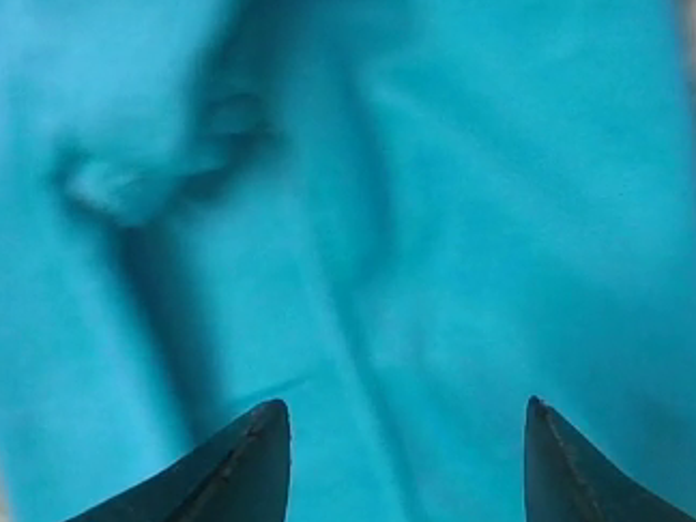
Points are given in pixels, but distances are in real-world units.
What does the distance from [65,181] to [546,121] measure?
0.403ft

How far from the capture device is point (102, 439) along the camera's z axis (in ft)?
0.86

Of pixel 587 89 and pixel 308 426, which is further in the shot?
pixel 308 426

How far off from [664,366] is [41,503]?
211 millimetres

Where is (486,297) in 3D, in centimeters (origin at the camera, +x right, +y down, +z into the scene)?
(3.0, 0.8, 18.3)

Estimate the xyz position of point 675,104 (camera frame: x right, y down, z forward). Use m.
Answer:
(0.060, -0.029, 0.152)

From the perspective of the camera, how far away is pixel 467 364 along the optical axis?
0.19m

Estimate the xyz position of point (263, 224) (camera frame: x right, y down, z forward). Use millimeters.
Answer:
(-20, -9, 212)

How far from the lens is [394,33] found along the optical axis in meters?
0.18

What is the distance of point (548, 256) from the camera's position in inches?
6.79

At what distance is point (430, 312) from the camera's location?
0.19m

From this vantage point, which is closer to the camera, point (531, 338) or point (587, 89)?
point (587, 89)

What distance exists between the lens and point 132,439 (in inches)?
9.90

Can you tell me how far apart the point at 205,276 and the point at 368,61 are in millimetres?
76

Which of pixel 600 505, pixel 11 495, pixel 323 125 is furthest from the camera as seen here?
pixel 11 495

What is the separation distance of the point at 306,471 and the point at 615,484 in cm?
13.4

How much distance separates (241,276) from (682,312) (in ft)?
0.36

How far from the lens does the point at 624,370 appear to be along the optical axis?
17.1 cm

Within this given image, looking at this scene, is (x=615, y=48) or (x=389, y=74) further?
(x=389, y=74)

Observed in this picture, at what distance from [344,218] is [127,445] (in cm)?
10.8

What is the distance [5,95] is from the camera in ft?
0.76

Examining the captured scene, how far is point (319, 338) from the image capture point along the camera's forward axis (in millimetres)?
211

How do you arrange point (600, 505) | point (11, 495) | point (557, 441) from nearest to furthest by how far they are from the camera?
point (600, 505), point (557, 441), point (11, 495)
